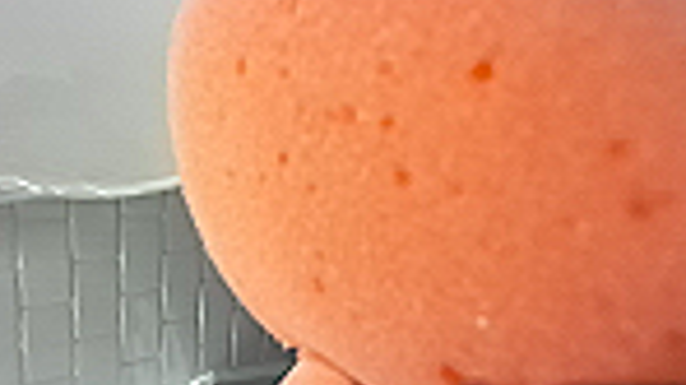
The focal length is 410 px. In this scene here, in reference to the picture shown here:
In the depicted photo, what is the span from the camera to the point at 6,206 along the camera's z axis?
2.219 ft

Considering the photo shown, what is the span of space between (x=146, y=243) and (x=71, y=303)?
0.17 m

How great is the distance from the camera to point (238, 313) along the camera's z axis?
94.1 cm

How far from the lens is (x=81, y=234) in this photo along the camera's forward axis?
73.1 cm

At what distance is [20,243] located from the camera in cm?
69.4

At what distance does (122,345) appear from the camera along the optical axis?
815 mm

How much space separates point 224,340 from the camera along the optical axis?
0.94m

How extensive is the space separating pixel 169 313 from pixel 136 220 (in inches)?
8.54

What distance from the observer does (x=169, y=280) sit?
2.752 feet

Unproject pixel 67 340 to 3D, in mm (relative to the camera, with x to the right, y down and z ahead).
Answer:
(-521, 281, 763)

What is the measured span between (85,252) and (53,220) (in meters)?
0.08

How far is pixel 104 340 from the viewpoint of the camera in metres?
0.79

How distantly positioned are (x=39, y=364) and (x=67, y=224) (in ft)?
0.89

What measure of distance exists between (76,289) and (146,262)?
12.4 centimetres

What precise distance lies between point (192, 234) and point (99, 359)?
0.983ft

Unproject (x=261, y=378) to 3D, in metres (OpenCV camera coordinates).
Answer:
(-0.197, 0.452, 0.983)

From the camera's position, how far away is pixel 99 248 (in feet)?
2.47

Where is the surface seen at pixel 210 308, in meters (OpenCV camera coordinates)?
(-0.294, 0.259, 0.904)
